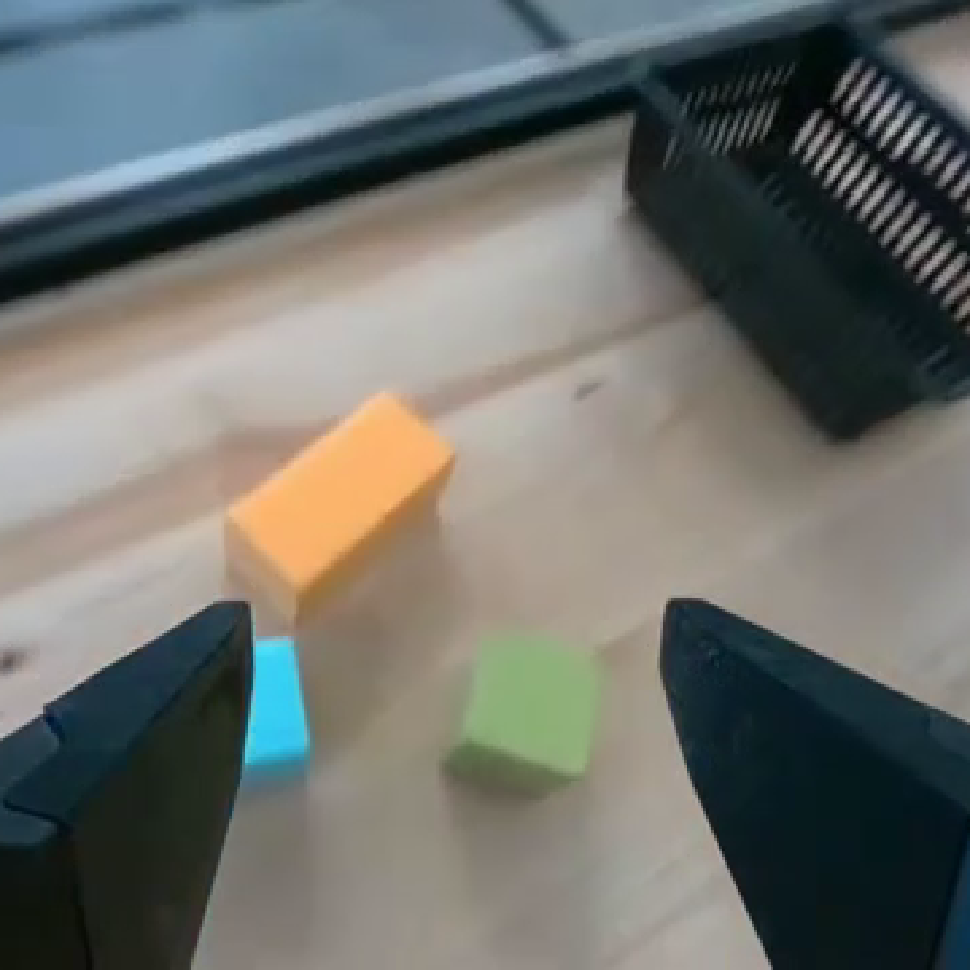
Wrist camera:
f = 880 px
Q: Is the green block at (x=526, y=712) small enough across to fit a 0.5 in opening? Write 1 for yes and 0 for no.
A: 0
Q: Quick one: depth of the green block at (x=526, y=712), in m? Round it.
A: Roughly 0.21 m from the viewpoint.
